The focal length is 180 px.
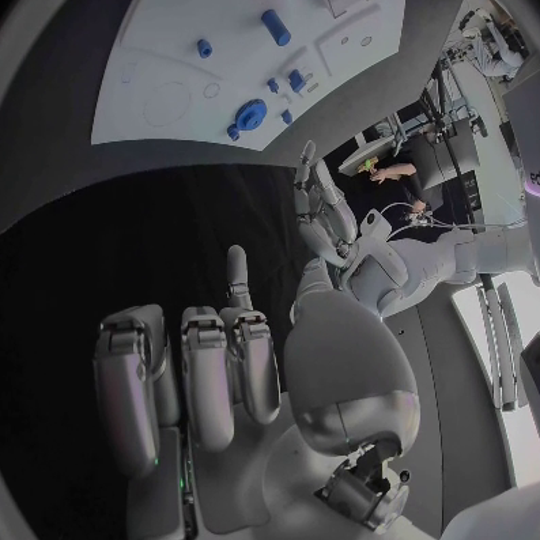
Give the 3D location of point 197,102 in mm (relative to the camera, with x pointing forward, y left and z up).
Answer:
(208, 102, 188)

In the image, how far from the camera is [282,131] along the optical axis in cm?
40.9

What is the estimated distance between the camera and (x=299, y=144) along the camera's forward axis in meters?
0.55

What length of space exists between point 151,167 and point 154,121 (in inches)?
3.78

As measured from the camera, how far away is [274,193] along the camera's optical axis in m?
1.12

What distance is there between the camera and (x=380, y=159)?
1849mm

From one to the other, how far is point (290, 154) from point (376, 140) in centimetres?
137.6

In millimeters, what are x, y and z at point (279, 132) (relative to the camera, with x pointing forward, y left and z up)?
(410, -20, 273)

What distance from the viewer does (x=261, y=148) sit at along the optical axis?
44.9 centimetres

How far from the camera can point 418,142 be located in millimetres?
1165

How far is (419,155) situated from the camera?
48.03 inches

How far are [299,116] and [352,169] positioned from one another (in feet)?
6.12

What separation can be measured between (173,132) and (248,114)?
0.13 metres

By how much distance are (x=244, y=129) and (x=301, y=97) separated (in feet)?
0.42

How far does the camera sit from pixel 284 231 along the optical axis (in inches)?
43.53

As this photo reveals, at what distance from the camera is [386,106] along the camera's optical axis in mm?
495

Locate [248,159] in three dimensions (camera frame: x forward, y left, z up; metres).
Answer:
(0.474, 0.061, 0.244)
